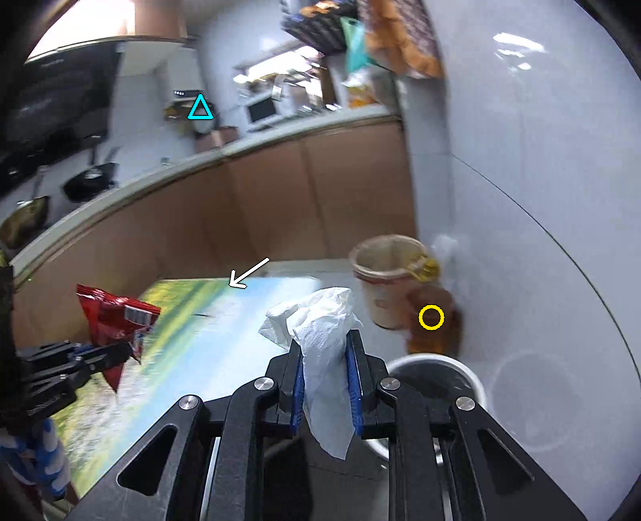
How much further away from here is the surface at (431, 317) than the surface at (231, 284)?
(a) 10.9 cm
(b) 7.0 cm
(a)
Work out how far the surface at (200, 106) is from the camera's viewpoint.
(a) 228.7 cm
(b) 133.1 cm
(b)
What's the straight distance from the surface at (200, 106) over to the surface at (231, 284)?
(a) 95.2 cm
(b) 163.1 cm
(b)
